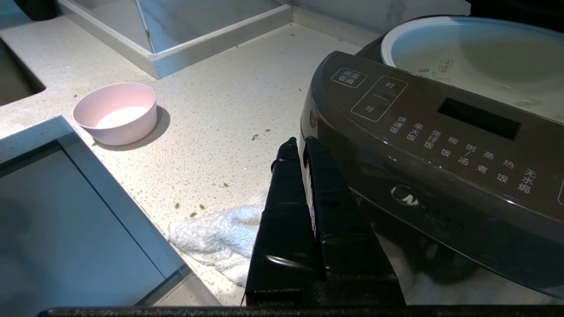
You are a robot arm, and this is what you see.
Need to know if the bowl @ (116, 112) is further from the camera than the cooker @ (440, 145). yes
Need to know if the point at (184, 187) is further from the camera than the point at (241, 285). yes
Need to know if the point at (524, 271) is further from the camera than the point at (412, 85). no
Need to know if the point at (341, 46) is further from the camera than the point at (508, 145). yes
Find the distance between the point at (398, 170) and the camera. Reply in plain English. 155 mm.
